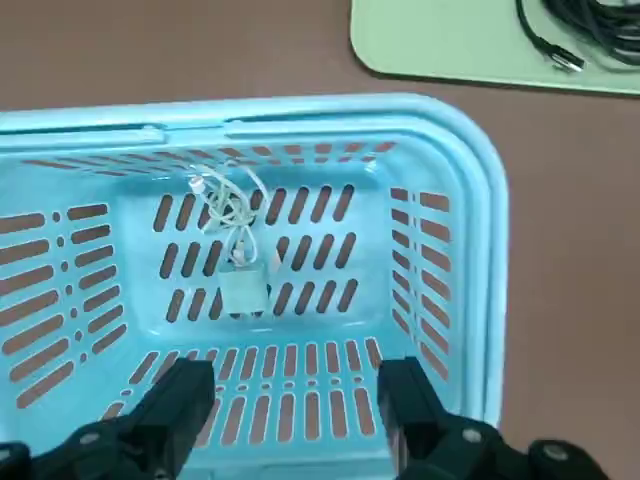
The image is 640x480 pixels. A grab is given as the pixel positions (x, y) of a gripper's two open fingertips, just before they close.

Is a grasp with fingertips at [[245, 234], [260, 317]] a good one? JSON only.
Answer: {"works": true}

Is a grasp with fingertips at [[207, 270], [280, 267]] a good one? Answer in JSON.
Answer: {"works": false, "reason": "blocked"}

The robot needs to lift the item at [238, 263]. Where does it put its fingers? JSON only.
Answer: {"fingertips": [[205, 283], [286, 279]]}

